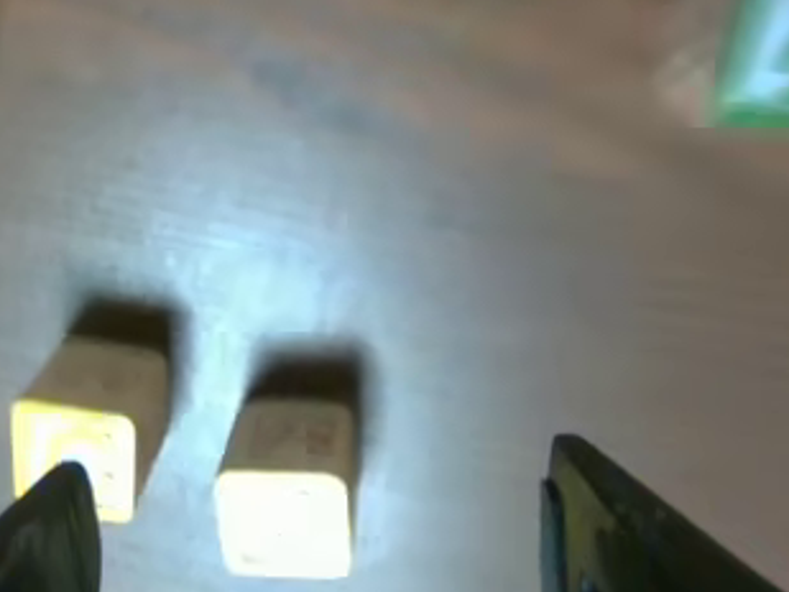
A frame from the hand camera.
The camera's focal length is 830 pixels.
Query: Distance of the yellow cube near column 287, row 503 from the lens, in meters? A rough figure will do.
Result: 0.19 meters
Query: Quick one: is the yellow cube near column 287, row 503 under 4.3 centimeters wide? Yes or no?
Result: yes
